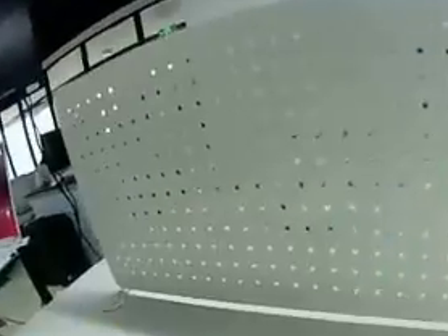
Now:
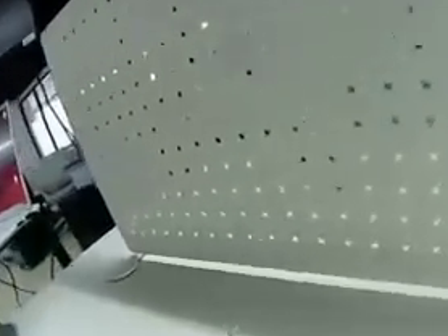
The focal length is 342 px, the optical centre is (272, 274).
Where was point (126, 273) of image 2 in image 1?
[116, 305]
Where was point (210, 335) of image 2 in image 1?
out of view
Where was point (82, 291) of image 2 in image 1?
[78, 319]
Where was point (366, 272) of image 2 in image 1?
[310, 301]
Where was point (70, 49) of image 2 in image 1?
[82, 108]
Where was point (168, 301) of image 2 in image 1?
[155, 325]
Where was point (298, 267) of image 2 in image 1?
[259, 298]
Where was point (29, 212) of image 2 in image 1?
[20, 245]
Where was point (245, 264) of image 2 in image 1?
[217, 296]
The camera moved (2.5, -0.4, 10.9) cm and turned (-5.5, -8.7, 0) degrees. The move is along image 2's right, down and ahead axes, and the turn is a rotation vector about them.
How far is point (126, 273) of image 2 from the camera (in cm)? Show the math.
Match in image 1: (116, 305)
Lens distortion: too large to triangulate
Depth ≈ 46.5 cm
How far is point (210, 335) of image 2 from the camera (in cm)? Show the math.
Match in image 1: out of view, so can't triangulate
Depth ≈ 31.6 cm
